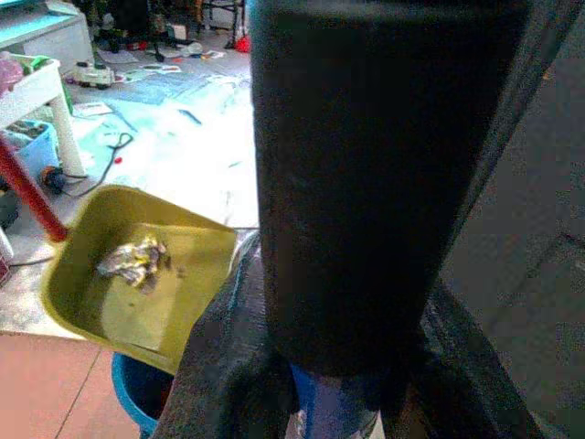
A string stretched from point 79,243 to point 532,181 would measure 70 cm.
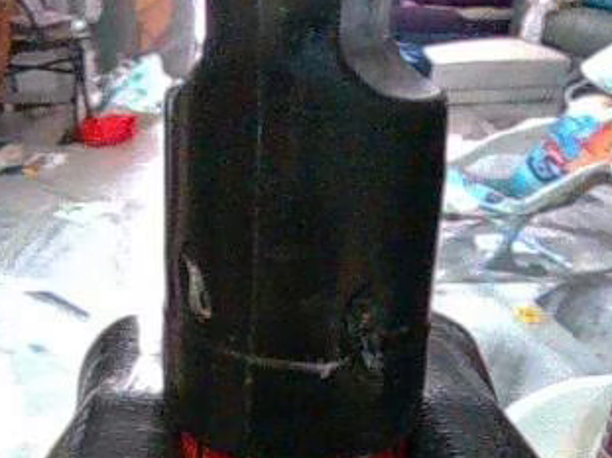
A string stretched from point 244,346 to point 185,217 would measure 1 cm.
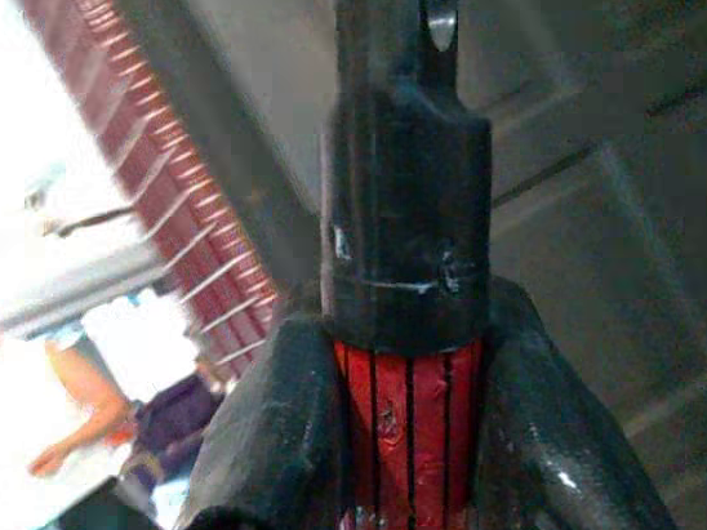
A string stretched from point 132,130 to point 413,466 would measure 72 cm.
